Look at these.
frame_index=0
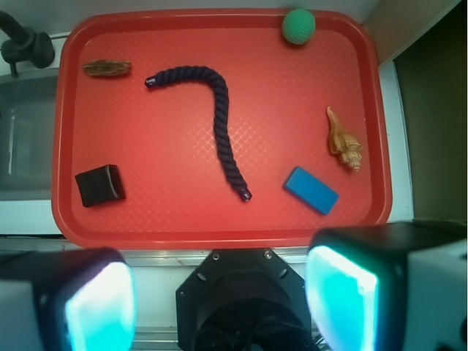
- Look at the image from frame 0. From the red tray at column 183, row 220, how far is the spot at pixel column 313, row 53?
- Just about 26.8 cm.
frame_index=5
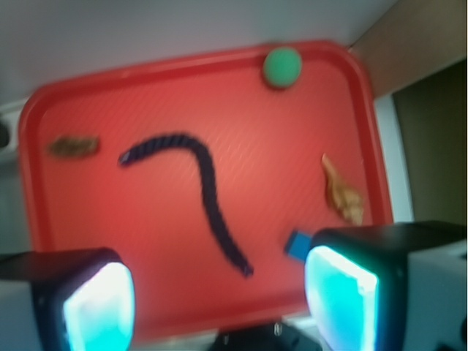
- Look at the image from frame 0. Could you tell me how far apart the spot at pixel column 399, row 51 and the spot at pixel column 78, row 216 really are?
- Best guess: 42.7 cm.
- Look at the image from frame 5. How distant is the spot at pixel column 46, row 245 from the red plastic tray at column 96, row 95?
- Around 17.7 cm.
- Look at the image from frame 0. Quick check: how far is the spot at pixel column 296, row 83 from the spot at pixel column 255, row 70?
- I'd say 5.4 cm.
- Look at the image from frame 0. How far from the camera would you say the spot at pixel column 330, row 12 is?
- About 29.5 cm from the camera.
